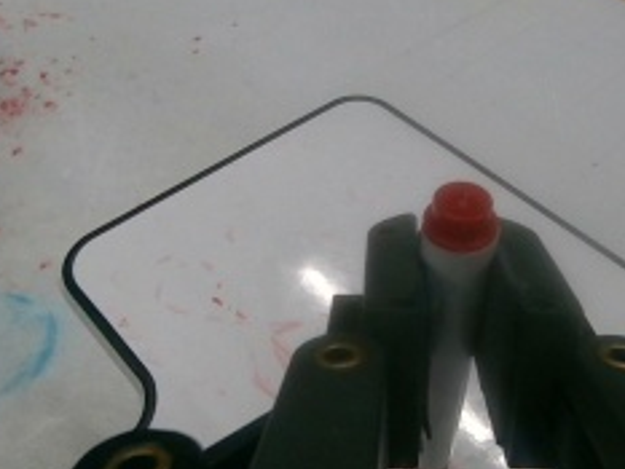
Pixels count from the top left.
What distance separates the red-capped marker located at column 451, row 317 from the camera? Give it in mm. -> 91 mm
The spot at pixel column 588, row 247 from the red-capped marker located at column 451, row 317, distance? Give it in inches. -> 6.3 in
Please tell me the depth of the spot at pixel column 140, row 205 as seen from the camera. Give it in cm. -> 24.7 cm
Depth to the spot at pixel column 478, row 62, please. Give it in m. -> 0.312 m
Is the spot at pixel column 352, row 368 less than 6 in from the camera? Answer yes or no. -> yes
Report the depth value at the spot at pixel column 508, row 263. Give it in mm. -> 83 mm
